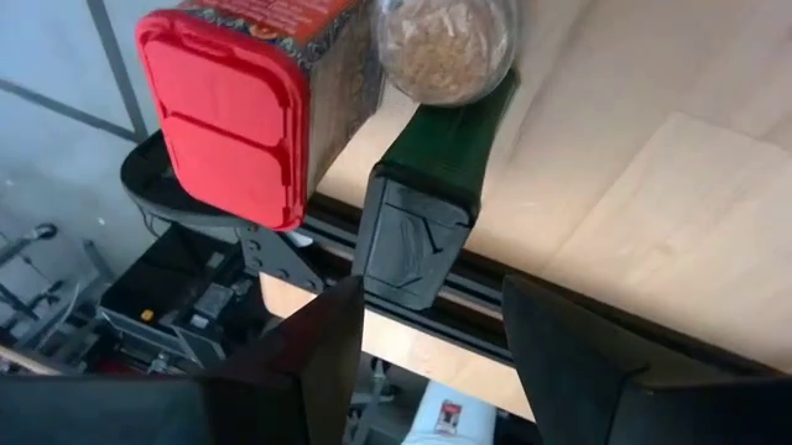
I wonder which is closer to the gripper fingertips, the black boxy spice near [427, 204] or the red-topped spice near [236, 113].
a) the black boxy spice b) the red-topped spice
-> a
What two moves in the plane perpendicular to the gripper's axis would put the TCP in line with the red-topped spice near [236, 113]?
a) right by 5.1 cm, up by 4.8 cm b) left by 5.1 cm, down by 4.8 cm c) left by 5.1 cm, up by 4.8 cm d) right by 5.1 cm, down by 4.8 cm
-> c
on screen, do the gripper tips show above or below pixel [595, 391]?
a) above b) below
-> a
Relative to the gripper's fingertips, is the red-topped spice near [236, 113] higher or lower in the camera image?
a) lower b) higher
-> b
